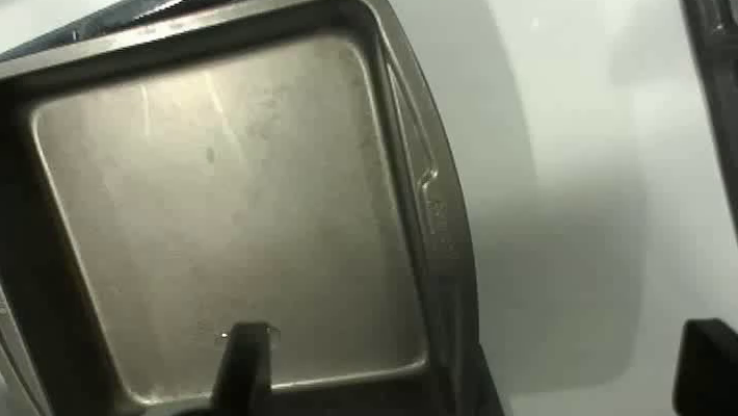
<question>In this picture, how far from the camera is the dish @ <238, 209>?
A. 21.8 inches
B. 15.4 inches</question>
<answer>B. 15.4 inches</answer>
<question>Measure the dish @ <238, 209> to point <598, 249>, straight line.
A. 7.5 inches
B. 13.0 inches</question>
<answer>A. 7.5 inches</answer>
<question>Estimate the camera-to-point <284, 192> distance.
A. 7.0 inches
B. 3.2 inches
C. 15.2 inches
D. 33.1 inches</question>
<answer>C. 15.2 inches</answer>
